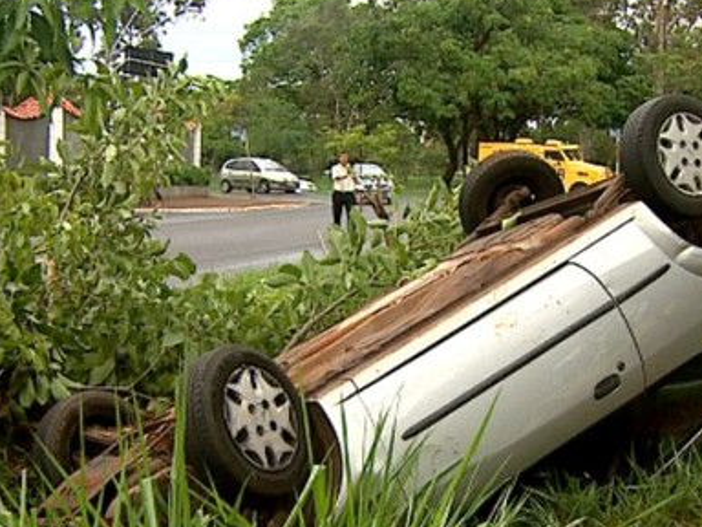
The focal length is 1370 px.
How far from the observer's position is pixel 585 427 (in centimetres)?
418

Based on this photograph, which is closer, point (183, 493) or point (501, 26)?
point (183, 493)

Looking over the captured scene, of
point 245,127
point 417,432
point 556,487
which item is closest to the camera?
point 417,432

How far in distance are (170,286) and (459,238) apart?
1.34 metres

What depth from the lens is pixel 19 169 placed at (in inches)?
184

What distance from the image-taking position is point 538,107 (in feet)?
170

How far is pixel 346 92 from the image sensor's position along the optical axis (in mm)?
54009

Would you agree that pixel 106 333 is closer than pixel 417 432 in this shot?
No

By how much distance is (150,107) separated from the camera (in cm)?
481

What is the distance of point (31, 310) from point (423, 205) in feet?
8.29

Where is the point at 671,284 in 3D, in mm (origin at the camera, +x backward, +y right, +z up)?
(-4364, 1035, -68)

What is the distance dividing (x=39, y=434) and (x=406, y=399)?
1.04m

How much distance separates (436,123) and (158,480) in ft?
155

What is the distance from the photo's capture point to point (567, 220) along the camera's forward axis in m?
4.67

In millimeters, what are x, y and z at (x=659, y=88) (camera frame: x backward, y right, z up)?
(-52439, 11919, 6763)

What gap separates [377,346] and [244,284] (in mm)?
1776

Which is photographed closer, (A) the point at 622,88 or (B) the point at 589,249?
(B) the point at 589,249

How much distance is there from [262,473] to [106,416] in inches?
35.0

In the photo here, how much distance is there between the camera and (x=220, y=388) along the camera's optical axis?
3444mm

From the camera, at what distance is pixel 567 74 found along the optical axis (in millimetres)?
49636

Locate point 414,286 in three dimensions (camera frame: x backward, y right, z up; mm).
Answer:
(-4608, 213, -77)

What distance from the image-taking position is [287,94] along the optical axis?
65.7m

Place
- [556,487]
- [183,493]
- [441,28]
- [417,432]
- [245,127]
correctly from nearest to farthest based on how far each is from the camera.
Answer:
[183,493] → [417,432] → [556,487] → [441,28] → [245,127]
